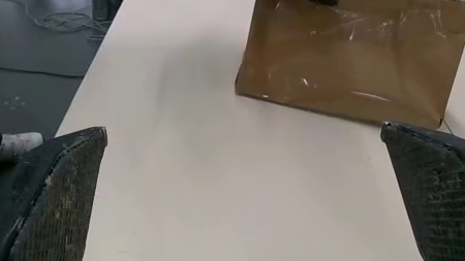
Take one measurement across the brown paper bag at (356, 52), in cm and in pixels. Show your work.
True span ≈ 20.1 cm
Edge pixels: (248, 38), (458, 66)
Span in pixels = √((458 - 248)² + (66 - 38)²) = 212 px
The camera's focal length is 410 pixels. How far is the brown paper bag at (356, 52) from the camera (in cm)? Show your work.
Distance from the camera = focal length × true span / span in pixels = 410 × 20.1 / 212 = 38.9 cm
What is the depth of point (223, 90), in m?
0.434
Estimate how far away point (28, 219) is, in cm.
6.2
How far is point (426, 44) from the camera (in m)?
0.387
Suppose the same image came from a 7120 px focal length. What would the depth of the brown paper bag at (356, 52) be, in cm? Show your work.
Distance from the camera = focal length × true span / span in pixels = 7120 × 20.1 / 212 = 675.1 cm
